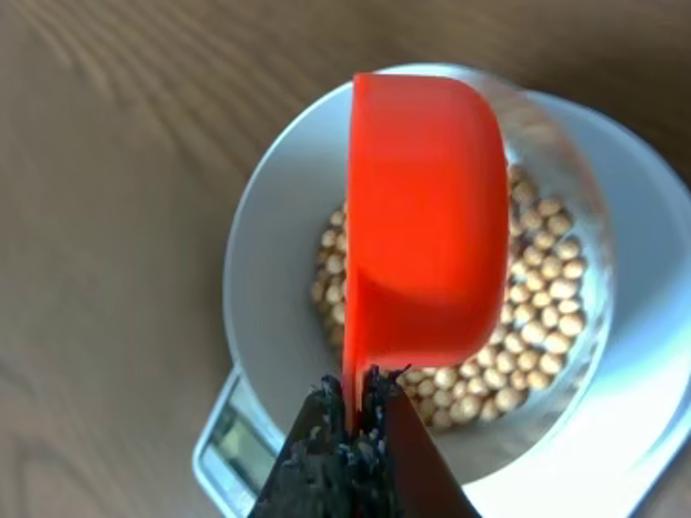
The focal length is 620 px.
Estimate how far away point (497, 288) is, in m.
0.10
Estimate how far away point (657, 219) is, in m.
0.18
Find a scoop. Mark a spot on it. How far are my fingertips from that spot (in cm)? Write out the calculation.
Where the fingertips would meet: at (337, 444), depth: about 9.5 cm
Scoop: at (427, 151), depth: about 9.9 cm
Ahead = object depth - fingertip depth = 9.9 - 9.5 = 0.4 cm
Right of the fingertips: about 1.4 cm
Down from the fingertips: about -4.5 cm
Distance = sqrt(ahead^2 + right^2 + down^2) = sqrt(0.4^2 + 1.4^2 + (-4.5)^2) = 4.7 cm
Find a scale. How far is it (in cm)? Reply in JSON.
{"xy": [558, 499], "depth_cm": 19.4}
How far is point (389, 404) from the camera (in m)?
0.08
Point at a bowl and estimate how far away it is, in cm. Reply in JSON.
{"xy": [296, 185], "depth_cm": 21.1}
